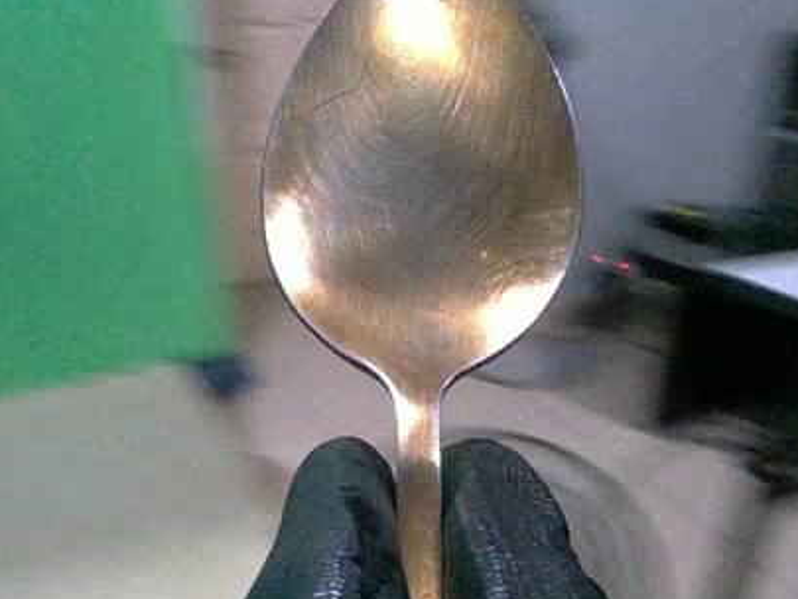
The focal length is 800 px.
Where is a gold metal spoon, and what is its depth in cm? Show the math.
Position in the image: (422, 162)
Edges: (266, 249), (522, 335)
Span in pixels = √((522 − 266)² + (335 − 249)²) = 270 px
Actual span ≈ 4.0 cm
Depth = focal length × actual span ÷ span in pixels = 800 × 4.0 ÷ 270 = 11.9 cm
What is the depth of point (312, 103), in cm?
11.5
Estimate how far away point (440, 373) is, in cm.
11.3
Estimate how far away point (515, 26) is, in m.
0.12
